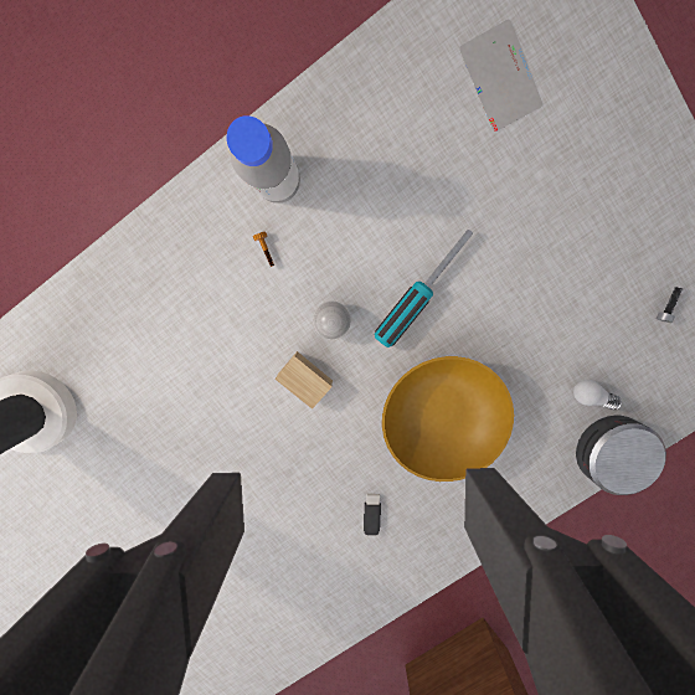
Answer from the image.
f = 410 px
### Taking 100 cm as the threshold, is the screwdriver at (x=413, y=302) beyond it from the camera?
no

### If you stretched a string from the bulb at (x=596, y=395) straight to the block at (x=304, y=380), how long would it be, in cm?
31.2 cm

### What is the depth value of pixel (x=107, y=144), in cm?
108.9 cm

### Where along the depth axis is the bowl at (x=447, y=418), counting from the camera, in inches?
18.4 in

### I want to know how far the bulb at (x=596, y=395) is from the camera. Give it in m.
0.439 m

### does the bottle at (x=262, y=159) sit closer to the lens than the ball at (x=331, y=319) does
yes

